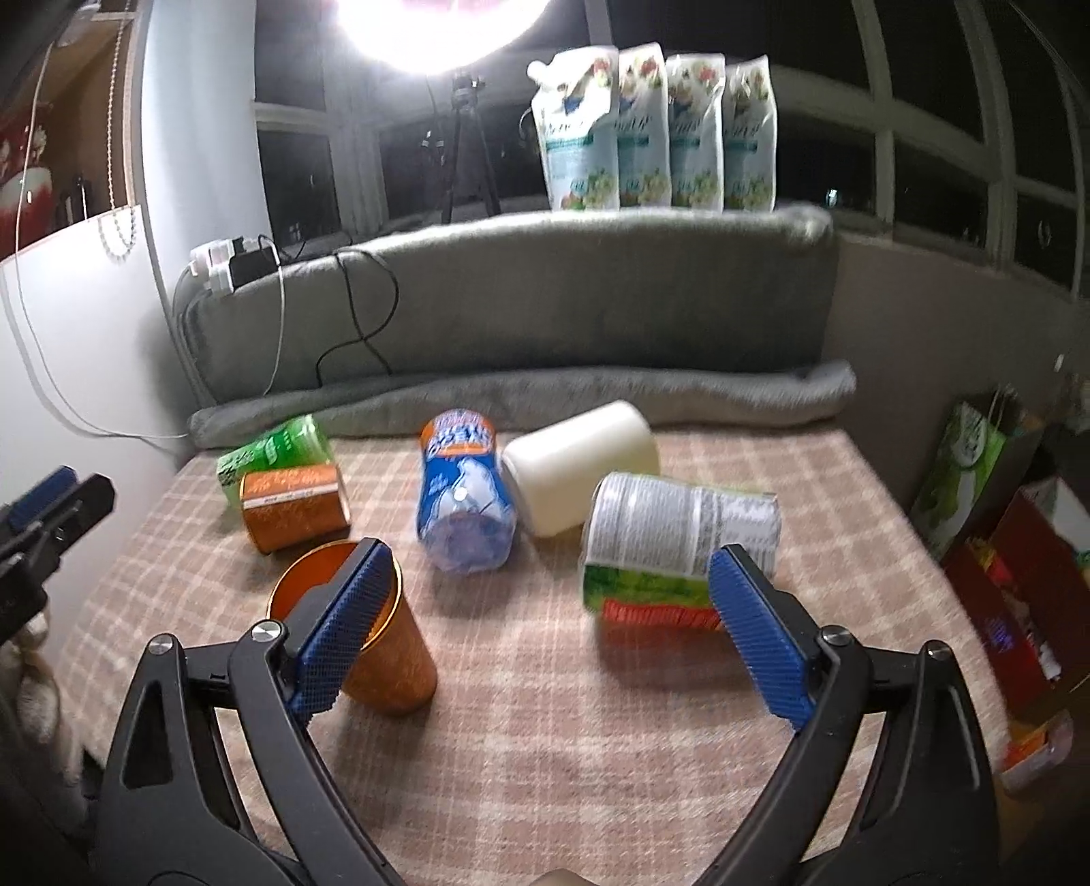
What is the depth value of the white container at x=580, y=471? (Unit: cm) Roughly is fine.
26

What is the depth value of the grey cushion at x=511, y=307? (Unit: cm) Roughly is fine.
40

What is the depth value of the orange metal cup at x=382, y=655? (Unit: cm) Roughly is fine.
15

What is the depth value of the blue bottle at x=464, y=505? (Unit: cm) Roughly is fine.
24

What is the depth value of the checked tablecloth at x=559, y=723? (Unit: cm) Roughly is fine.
17

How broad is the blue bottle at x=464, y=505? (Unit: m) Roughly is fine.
0.06

